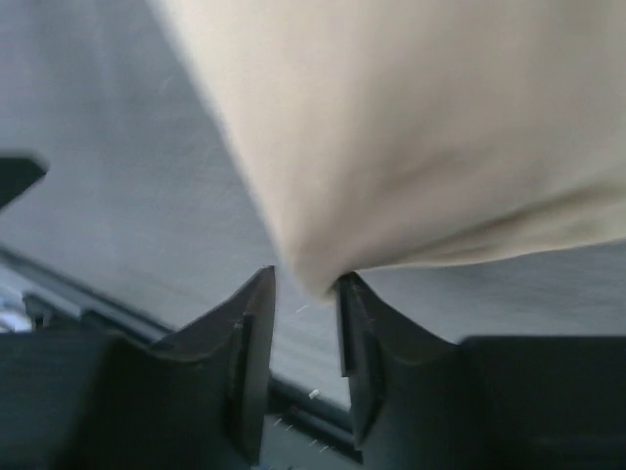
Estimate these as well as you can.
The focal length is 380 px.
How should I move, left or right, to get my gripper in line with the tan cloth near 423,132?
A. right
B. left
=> A. right
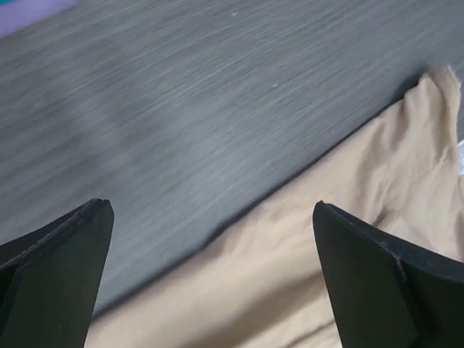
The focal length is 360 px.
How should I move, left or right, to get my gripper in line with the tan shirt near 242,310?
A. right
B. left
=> A. right
